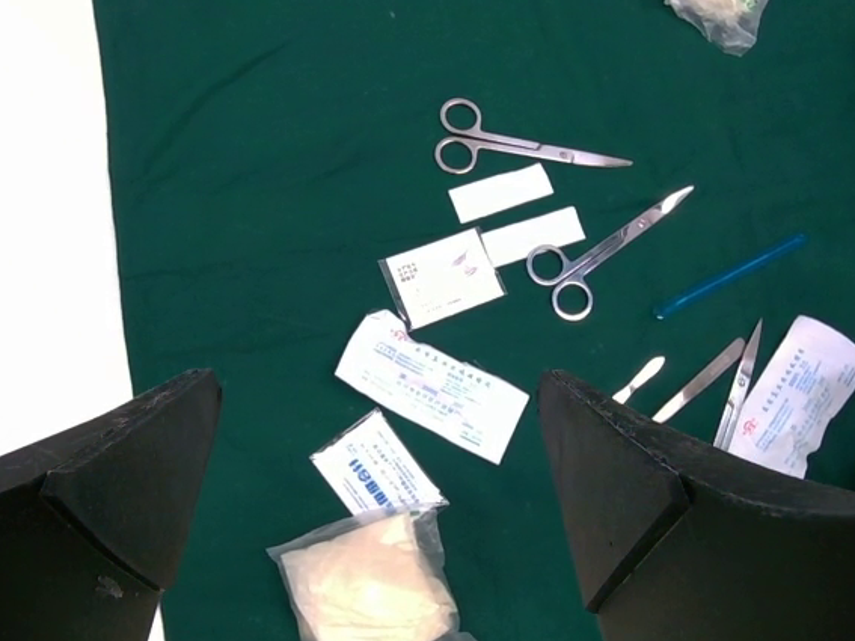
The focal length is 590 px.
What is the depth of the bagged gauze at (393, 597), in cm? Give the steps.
Actual span: about 8.4 cm
Edge pixels: (297, 628), (446, 581)
Span in the image = sqrt((446 - 297)^2 + (628 - 581)^2) = 156 px
Depth = focal length * actual span / span in the image = 590 * 8.4 / 156 = 31.8 cm
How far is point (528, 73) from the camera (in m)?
0.416
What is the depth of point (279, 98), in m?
0.391
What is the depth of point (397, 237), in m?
0.380
